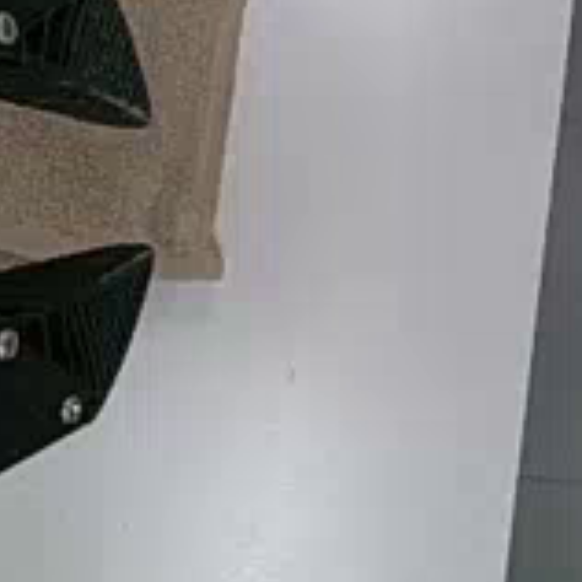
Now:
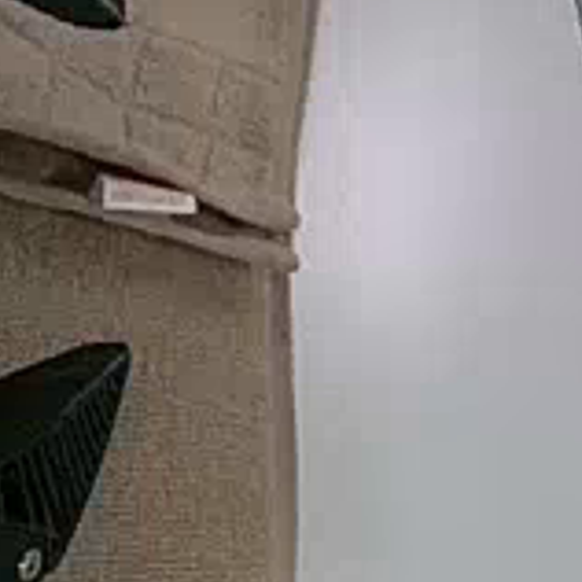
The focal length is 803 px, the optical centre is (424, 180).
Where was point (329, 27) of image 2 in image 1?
out of view
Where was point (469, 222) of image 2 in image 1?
out of view
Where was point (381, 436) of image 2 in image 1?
out of view
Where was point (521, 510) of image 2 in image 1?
out of view
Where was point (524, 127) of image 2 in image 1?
out of view
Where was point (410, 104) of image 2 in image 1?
out of view
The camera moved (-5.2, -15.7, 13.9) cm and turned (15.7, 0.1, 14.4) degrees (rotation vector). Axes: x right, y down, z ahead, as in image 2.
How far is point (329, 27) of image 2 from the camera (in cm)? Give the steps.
Match in image 1: out of view, so can't triangulate
Depth by eye ≈ 38.0 cm
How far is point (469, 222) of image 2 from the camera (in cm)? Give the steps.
Match in image 1: out of view, so can't triangulate
Depth by eye ≈ 38.0 cm
